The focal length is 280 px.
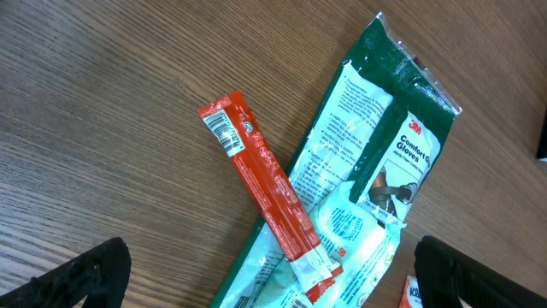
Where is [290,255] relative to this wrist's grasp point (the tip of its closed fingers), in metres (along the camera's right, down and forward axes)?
(0.012, 0.035, 0.094)

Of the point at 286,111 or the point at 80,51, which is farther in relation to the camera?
the point at 286,111

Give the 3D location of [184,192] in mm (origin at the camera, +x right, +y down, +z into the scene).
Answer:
(-63, 27, 193)

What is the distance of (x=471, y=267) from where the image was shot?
0.07 m

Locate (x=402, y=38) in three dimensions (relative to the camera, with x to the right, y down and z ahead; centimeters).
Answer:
(11.5, -10.5, 24.7)

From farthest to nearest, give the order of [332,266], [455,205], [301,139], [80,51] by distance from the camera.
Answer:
[455,205] → [301,139] → [332,266] → [80,51]

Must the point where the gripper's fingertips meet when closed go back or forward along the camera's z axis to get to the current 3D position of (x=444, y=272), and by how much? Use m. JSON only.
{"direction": "back", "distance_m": 0.022}

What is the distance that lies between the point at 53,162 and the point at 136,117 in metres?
0.05

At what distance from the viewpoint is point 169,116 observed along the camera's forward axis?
0.602 ft

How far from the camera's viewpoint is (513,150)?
325 mm

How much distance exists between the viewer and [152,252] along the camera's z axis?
190mm

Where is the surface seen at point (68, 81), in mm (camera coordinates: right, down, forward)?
(-121, -43, 161)

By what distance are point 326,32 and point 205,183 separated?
0.490ft

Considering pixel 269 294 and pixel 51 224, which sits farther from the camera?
pixel 269 294

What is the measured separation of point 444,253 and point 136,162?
173 millimetres

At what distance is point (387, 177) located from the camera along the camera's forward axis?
236 mm

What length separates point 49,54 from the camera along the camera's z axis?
157 millimetres

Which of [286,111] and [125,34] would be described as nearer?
[125,34]

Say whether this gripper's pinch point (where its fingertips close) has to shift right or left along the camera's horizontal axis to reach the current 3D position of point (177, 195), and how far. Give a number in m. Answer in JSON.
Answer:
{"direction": "left", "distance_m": 0.066}

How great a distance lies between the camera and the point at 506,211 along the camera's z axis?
1.095 feet

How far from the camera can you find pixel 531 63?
12.55 inches

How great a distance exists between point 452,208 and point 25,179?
0.37 metres

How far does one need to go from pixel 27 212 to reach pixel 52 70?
85 millimetres

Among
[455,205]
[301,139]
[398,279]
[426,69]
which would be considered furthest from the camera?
[455,205]

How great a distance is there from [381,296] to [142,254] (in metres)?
0.23

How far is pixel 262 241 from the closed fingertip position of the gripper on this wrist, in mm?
108

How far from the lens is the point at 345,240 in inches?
7.99
